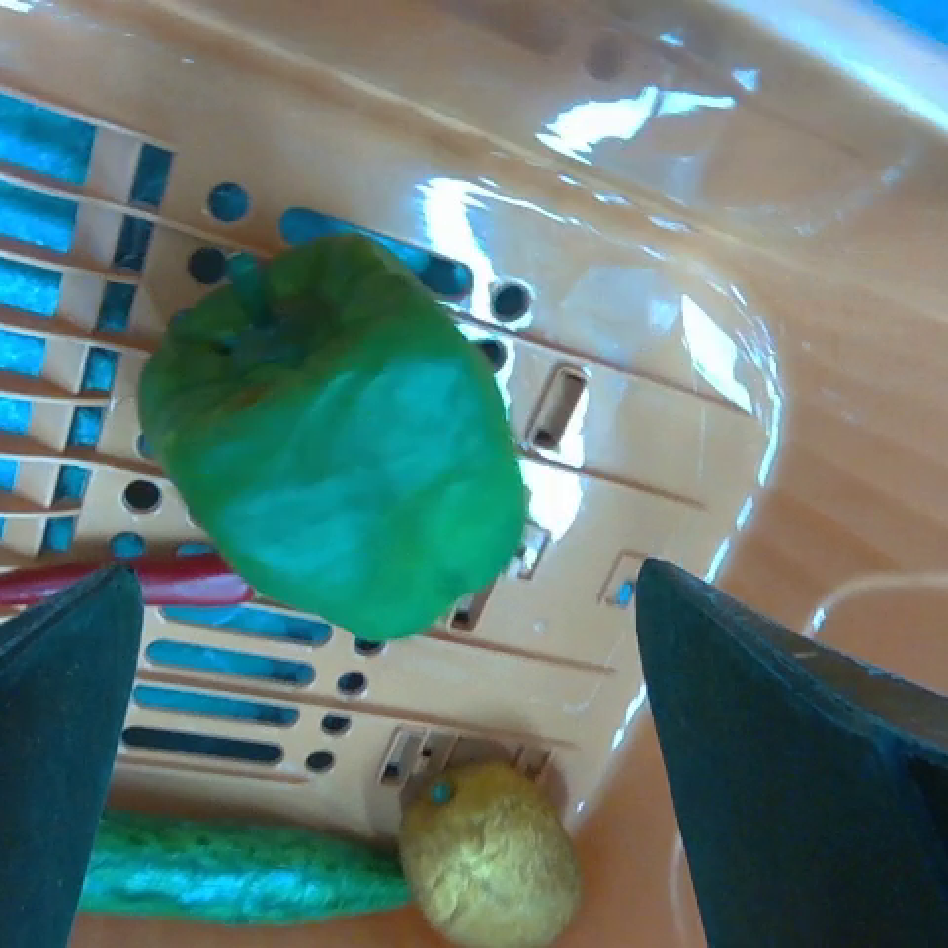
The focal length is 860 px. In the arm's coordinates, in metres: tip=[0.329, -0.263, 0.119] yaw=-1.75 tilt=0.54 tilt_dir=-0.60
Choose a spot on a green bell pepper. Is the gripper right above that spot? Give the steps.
Green bell pepper: at (322, 405)
Going straight down, the gripper lands at: (369, 549)
Gap right in the picture ≈ -0.007 m
Gap up in the picture ≈ 0.028 m
Picture right, in the arm's axes = (cos(yaw), sin(yaw)) = (cos(-1.75), sin(-1.75)) = (-0.178, -0.984)
Picture up, in the arm's axes = (-sin(yaw), cos(yaw)) = (0.984, -0.178)
Move = gap right × picture right + gap up × picture up = -0.007 × (-0.178, -0.984) + 0.028 × (0.984, -0.178) = (0.029, 0.002) m
Goal = tip + move = (0.329, -0.263) + (0.029, 0.002) = (0.358, -0.261) m
Distance to move = √(0.029² + 0.002²) = 0.029 m
Lined up (within 0.02 m)? 0.029 ≥ 0.02, so no
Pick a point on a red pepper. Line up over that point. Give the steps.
Red pepper: at (182, 581)
Going straight down, the gripper lands at: (369, 549)
Gap right in the picture ≈ -0.037 m
Gap up in the picture ≈ -0.037 m
Picture right, in the arm's axes = (cos(yaw), sin(yaw)) = (cos(-1.75), sin(-1.75)) = (-0.178, -0.984)
Picture up, in the arm's axes = (-sin(yaw), cos(yaw)) = (0.984, -0.178)
Move = gap right × picture right + gap up × picture up = -0.037 × (-0.178, -0.984) + (-0.037) × (0.984, -0.178) = (-0.030, 0.043) m
Goal = tip + move = (0.329, -0.263) + (-0.030, 0.043) = (0.299, -0.220) m
Distance to move = √((-0.030)² + 0.043²) = 0.052 m
Already lined up (within 0.02 m)? 0.052 ≥ 0.02, so no
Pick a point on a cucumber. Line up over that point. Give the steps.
Cucumber: at (194, 869)
Going straight down, the gripper lands at: (369, 549)
Gap right in the picture ≈ -0.042 m
Gap up in the picture ≈ -0.127 m
Picture right, in the arm's axes = (cos(yaw), sin(yaw)) = (cos(-1.75), sin(-1.75)) = (-0.178, -0.984)
Picture up, in the arm's axes = (-sin(yaw), cos(yaw)) = (0.984, -0.178)
Move = gap right × picture right + gap up × picture up = -0.042 × (-0.178, -0.984) + (-0.127) × (0.984, -0.178) = (-0.117, 0.064) m
Goal = tip + move = (0.329, -0.263) + (-0.117, 0.064) = (0.212, -0.199) m
Distance to move = √((-0.117)² + 0.064²) = 0.133 m
Already lined up (within 0.02 m)? 0.133 ≥ 0.02, so no
